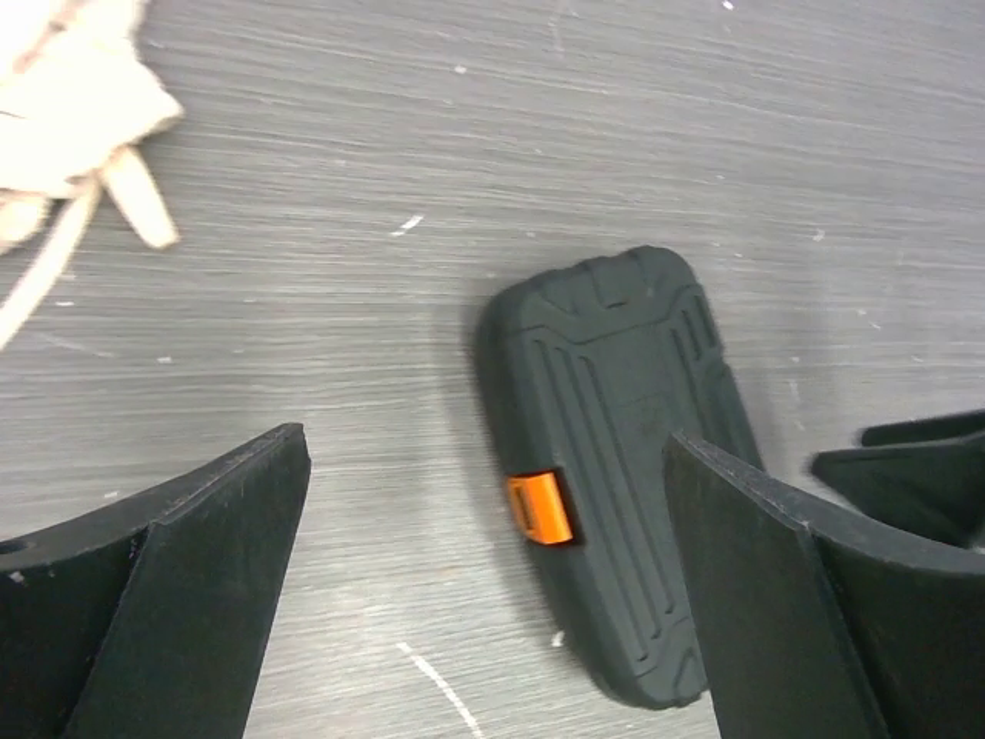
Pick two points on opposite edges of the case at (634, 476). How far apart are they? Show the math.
Actual span ≈ 24.0 cm
Opposite edges: (563, 269), (707, 688)
Span in the image = √((707 − 563)² + (688 − 269)²) = 443 px
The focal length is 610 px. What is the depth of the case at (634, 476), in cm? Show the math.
Distance from the camera = focal length × actual span / span in the image = 610 × 24.0 / 443 = 33.0 cm
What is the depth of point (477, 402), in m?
0.374
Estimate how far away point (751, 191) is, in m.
0.480
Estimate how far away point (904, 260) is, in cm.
52.5
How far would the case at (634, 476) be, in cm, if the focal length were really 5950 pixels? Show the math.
Distance from the camera = focal length × actual span / span in the image = 5950 × 24.0 / 443 = 322.3 cm
